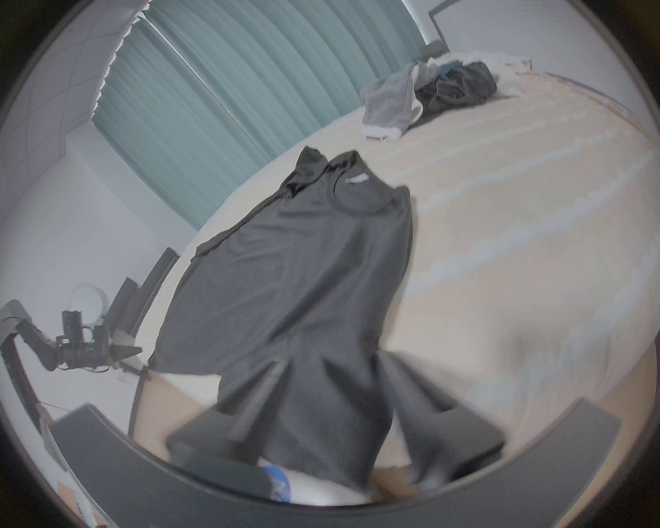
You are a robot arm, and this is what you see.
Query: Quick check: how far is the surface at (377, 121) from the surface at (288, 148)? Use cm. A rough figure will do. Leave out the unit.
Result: 149
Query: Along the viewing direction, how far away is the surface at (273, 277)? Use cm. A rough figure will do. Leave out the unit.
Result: 21
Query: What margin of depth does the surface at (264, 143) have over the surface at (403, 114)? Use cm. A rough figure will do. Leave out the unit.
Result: 117
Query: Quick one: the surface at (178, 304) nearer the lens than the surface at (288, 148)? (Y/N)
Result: Y
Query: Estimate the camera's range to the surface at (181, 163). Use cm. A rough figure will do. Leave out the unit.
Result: 150
